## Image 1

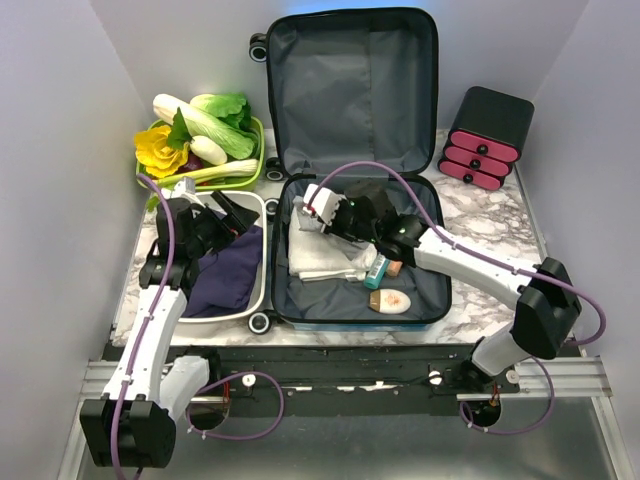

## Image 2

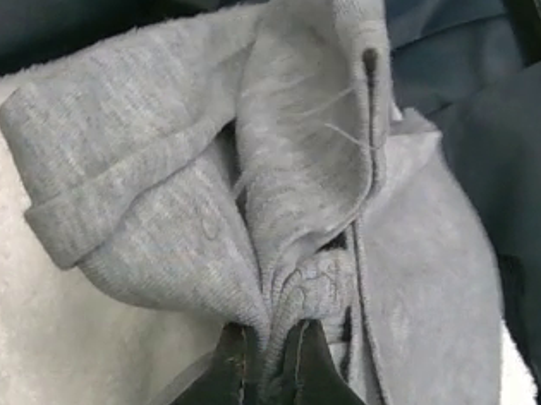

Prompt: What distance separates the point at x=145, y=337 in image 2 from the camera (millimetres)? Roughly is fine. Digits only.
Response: 239

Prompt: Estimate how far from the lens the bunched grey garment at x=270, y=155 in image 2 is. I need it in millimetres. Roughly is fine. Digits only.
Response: 150

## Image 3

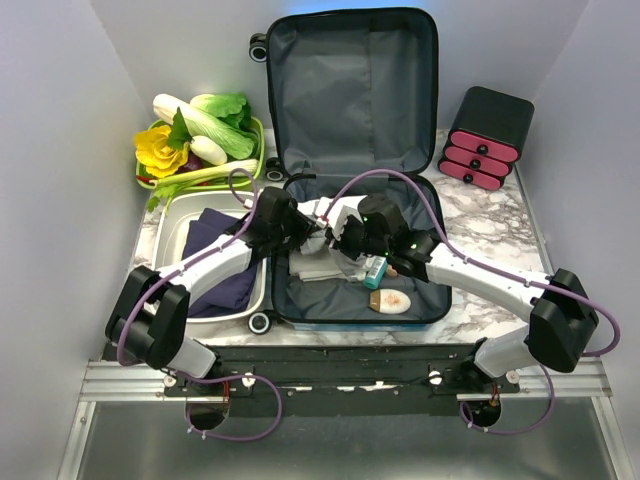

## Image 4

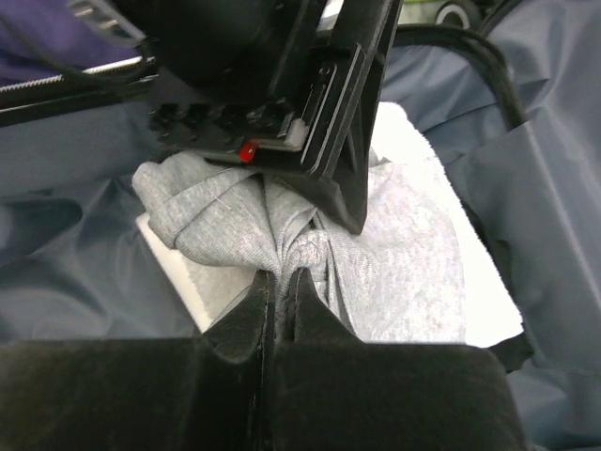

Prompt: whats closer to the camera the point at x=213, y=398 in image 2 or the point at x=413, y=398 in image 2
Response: point at x=213, y=398 in image 2

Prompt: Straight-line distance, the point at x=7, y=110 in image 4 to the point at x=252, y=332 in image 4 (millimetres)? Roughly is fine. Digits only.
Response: 181

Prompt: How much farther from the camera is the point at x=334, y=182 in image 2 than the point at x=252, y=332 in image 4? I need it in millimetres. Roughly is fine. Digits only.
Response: 61

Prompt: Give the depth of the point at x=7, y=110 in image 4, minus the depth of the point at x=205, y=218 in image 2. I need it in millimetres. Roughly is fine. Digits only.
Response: 40

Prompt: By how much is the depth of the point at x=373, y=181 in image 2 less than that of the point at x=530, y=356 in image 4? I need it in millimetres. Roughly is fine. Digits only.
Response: 159

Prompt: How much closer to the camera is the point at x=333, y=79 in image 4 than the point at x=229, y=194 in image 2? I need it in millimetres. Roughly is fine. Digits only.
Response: 22

